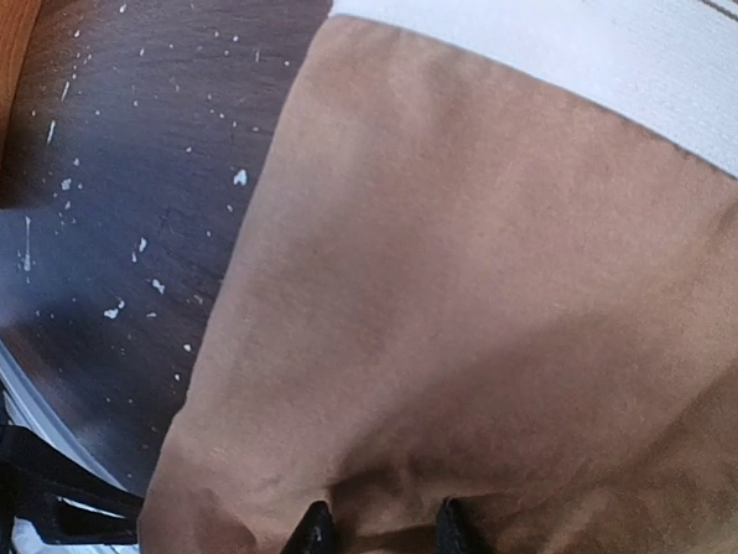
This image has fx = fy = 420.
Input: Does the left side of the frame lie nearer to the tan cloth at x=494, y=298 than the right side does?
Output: No
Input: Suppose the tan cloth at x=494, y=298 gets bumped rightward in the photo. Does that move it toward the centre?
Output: No
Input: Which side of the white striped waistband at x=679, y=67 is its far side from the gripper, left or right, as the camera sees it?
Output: Right
